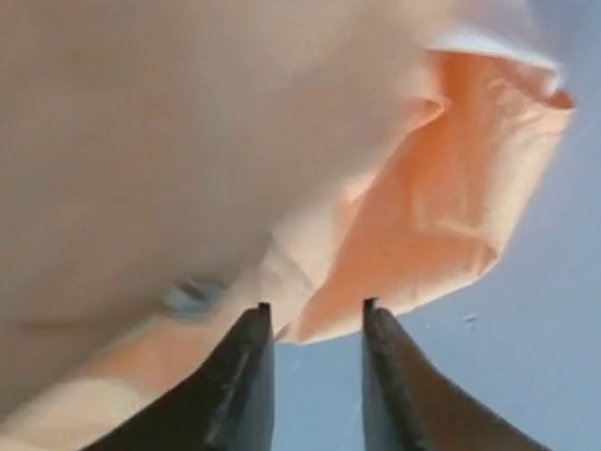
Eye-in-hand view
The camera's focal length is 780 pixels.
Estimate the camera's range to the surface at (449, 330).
It's 10.4 in away.
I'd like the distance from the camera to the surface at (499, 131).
It's roughly 8.3 in from the lens.
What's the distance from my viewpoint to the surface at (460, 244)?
Looks like 9.0 in.
